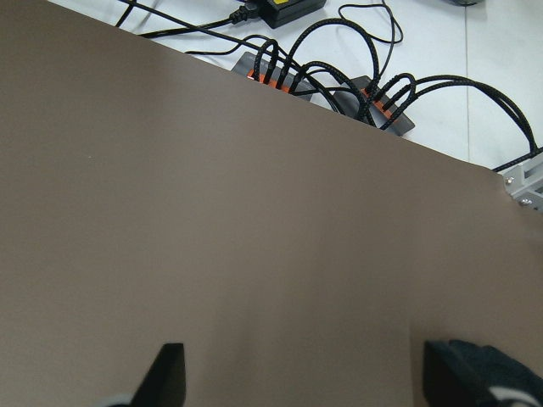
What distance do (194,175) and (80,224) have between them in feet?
0.289

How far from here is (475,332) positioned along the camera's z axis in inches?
12.58

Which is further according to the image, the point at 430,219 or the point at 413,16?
the point at 413,16

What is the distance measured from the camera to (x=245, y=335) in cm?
26.5

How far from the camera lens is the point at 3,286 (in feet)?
0.777

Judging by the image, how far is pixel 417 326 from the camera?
30.7cm

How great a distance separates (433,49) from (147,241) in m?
0.512

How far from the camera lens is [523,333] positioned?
33.3 cm

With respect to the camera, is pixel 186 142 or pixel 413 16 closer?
pixel 186 142

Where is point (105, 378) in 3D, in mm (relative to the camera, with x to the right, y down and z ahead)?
(-97, 101, 230)

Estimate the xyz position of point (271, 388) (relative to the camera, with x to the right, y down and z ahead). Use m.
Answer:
(0.000, 0.118, 0.254)

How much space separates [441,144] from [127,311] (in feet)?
1.388

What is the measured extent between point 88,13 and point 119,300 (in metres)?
0.313

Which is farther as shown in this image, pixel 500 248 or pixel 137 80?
pixel 500 248

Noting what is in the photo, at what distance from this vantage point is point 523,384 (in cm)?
30.9

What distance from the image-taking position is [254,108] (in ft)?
1.152

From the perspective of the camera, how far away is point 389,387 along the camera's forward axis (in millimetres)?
277

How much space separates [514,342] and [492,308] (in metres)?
0.030

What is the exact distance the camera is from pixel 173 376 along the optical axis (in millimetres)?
117

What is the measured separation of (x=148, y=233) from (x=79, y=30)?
18.8 cm

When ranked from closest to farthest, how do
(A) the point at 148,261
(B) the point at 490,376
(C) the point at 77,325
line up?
1. (C) the point at 77,325
2. (A) the point at 148,261
3. (B) the point at 490,376

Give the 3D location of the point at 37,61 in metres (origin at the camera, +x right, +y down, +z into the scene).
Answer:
(-0.183, -0.112, 0.307)

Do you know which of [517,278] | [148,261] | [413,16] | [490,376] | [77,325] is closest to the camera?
[77,325]
